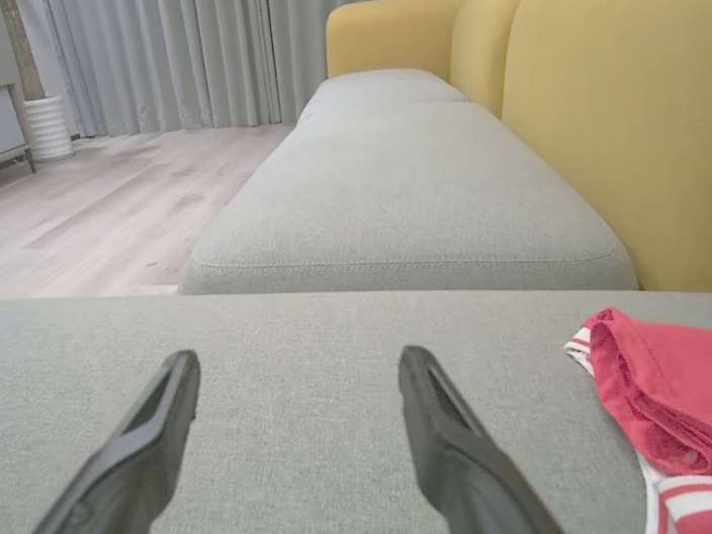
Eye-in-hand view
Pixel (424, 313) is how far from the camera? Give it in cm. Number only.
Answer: 39.5
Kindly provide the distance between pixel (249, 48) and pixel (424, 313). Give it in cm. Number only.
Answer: 356.6
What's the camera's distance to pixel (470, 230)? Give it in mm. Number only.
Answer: 615
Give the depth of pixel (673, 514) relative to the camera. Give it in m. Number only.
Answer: 0.204
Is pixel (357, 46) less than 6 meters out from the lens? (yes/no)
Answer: Yes
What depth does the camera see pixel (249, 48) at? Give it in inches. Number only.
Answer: 138.5
